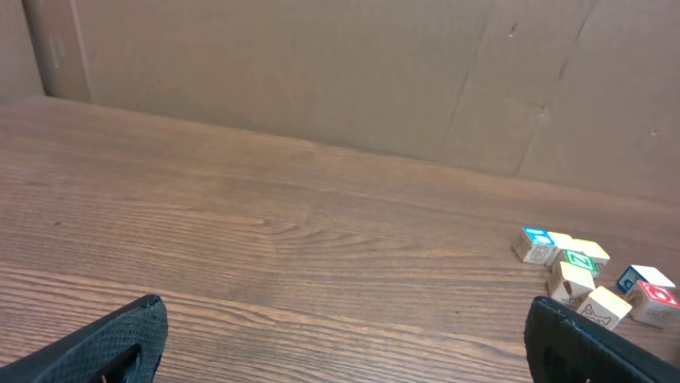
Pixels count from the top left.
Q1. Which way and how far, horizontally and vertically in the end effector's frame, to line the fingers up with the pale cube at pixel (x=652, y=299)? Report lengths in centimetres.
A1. right 31, then down 17

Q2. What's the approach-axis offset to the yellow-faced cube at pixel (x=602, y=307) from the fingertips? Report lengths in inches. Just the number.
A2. 7

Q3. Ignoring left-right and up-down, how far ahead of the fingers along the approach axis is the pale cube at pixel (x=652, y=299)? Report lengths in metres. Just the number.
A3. 0.19

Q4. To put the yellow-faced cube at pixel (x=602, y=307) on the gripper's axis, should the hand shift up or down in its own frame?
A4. down

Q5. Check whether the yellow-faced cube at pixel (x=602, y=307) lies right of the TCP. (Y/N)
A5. Y

